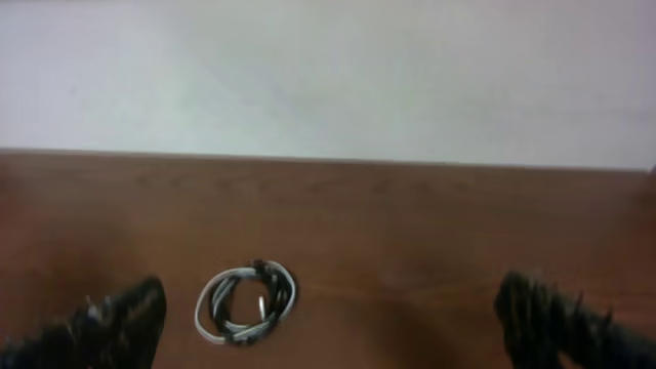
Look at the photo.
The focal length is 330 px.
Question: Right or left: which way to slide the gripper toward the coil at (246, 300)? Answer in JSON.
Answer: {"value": "left"}

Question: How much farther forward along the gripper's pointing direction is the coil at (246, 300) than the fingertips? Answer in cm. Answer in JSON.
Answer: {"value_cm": 30.8}

